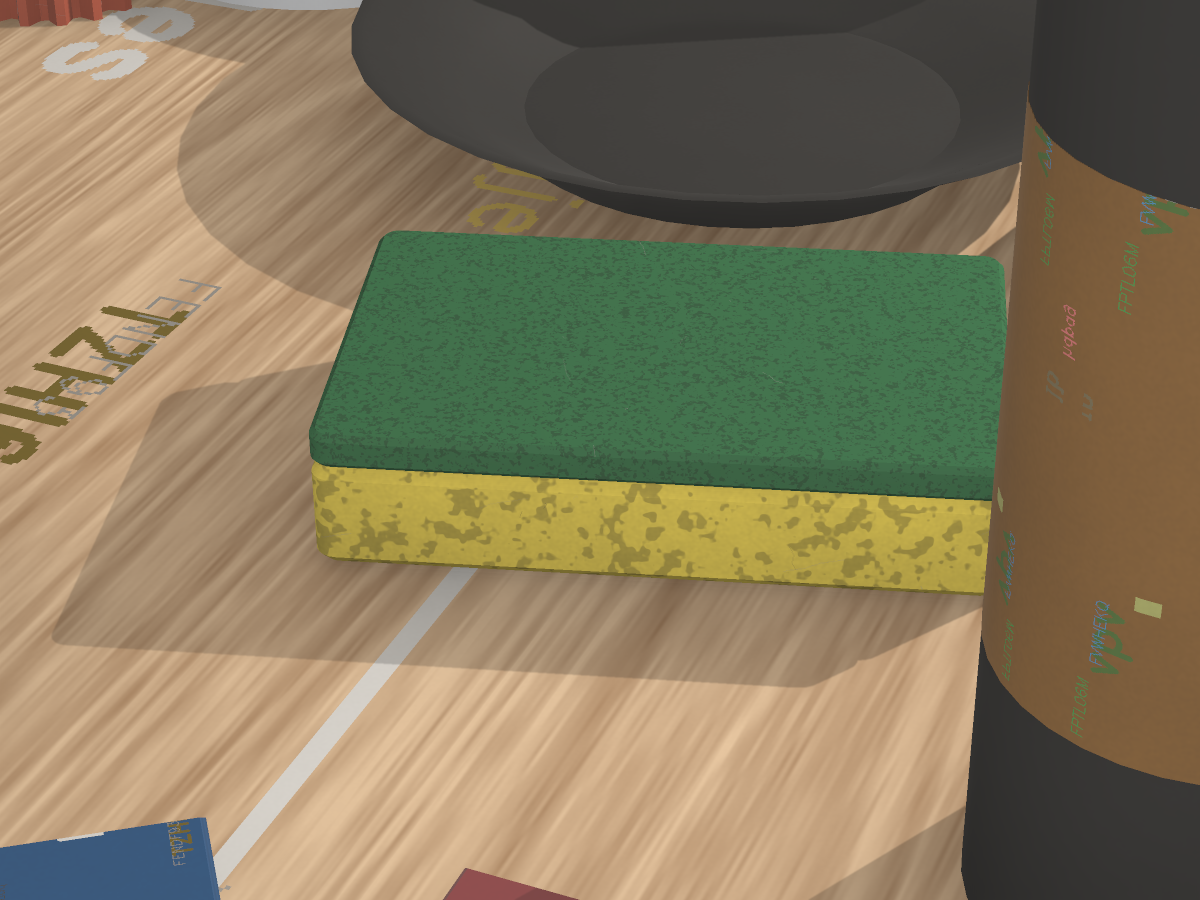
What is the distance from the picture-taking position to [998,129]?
1.798 feet

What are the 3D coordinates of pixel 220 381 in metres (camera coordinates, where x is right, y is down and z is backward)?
(-0.068, -0.012, -0.481)

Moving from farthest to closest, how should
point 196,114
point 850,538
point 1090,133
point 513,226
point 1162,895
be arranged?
point 196,114
point 513,226
point 850,538
point 1162,895
point 1090,133

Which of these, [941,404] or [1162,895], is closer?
[1162,895]

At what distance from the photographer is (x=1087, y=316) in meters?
0.300

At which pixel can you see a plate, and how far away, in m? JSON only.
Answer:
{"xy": [713, 97], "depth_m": 0.574}

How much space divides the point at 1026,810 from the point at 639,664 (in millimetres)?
85

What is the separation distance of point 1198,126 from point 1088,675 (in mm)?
74

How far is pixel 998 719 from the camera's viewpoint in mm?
341

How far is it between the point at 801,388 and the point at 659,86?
16.5 centimetres

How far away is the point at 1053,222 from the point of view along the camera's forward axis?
11.87 inches

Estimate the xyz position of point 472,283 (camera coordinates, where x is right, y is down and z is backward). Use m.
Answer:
(-0.022, -0.029, -0.460)

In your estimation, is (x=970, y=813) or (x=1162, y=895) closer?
(x=1162, y=895)

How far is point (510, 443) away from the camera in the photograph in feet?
1.365

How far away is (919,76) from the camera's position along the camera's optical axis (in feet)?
1.910

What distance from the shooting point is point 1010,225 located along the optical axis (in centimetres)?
53.1

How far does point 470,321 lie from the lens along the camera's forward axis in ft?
1.473

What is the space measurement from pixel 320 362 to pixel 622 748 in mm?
125
